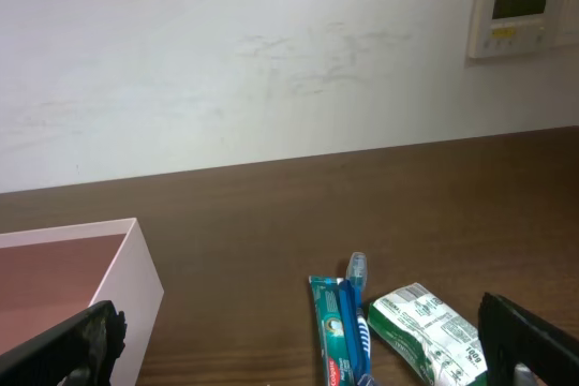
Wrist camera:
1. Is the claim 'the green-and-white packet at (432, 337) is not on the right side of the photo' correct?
no
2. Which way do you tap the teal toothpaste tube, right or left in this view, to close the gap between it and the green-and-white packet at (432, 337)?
right
